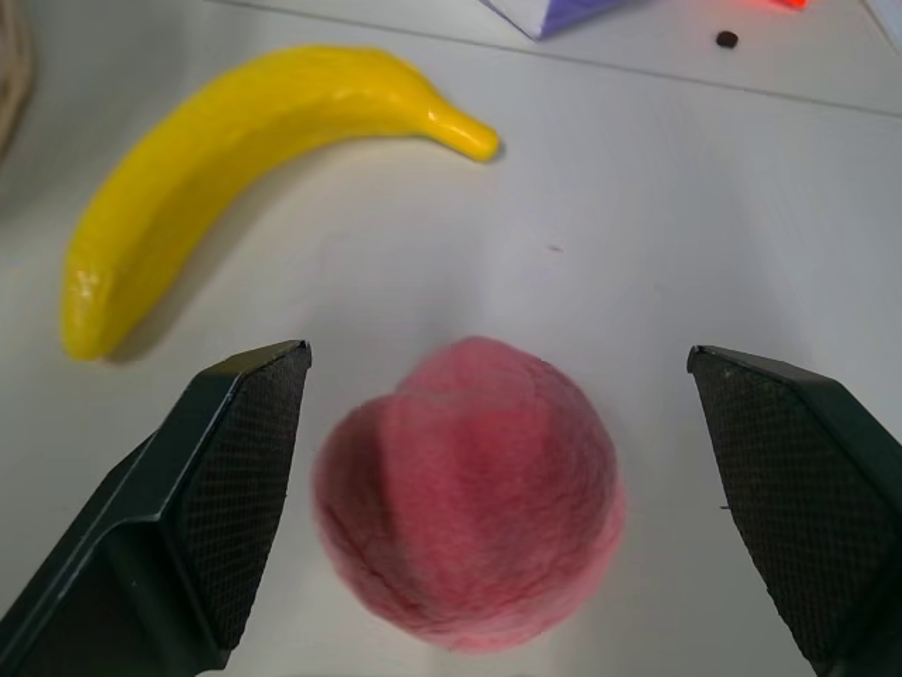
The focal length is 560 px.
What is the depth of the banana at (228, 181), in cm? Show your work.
True span: about 13.2 cm
Opposite edges: (65, 266), (427, 80)
Span in pixels = sqrt((427 - 65)^2 + (266 - 80)^2) = 407 px
Depth = focal length * true span / span in pixels = 560 * 13.2 / 407 = 18.2 cm
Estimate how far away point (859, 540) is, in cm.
6.1
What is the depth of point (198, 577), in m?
0.06
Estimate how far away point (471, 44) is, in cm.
25.6
